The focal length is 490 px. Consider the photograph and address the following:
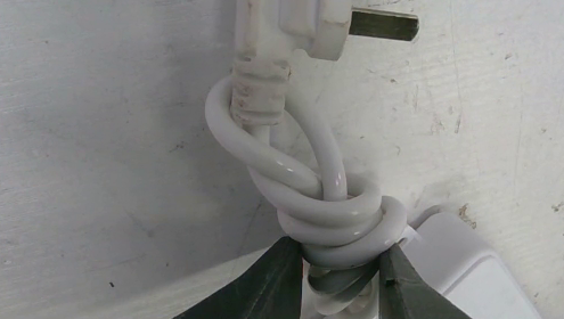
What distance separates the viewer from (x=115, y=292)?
0.15m

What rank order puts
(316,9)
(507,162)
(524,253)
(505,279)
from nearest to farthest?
(316,9) → (505,279) → (507,162) → (524,253)

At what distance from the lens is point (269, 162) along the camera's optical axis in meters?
0.12

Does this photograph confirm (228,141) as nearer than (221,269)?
Yes

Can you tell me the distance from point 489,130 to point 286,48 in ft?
0.30

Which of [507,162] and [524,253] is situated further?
[524,253]

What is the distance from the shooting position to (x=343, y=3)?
0.11 m

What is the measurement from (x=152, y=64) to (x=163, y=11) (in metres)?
0.01

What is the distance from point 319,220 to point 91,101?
6.1cm

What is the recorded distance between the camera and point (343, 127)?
0.15 meters

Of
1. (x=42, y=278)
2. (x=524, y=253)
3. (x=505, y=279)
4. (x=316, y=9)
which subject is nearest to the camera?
(x=316, y=9)

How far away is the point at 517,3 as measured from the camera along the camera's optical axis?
0.15 metres

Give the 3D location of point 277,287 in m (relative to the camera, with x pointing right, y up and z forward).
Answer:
(-0.001, -0.027, 0.103)

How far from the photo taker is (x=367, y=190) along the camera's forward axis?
135 mm

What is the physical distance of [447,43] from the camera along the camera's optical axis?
149mm

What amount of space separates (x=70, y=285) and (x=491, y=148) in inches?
5.66

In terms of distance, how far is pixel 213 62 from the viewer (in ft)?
0.42

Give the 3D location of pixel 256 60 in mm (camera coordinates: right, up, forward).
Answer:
(-5, 22, 114)

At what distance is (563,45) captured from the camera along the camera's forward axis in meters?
0.17

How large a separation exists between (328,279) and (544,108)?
108 mm

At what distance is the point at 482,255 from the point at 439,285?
18 mm

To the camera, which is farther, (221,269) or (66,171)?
(221,269)

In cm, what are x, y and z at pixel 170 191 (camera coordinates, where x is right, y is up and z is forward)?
(-2.9, -0.9, 13.9)
